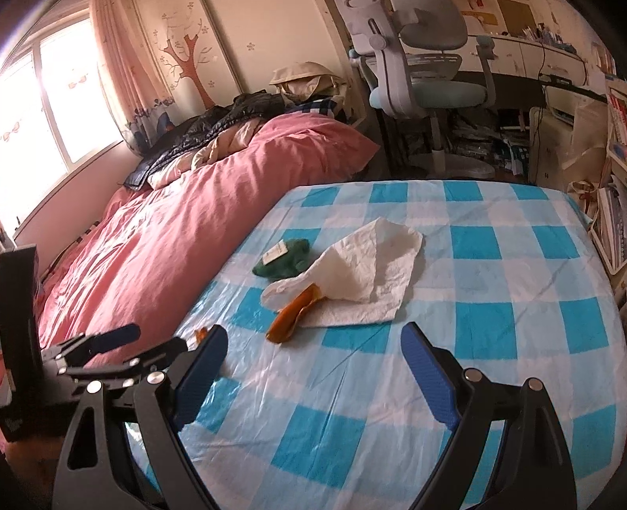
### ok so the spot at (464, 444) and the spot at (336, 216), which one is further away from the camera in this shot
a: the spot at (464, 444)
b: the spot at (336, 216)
b

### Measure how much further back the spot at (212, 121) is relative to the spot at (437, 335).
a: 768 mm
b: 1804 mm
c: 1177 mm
a

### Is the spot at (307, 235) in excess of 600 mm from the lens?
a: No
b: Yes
a

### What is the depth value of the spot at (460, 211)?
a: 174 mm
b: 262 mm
b

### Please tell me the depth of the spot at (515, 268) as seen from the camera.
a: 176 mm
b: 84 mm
a

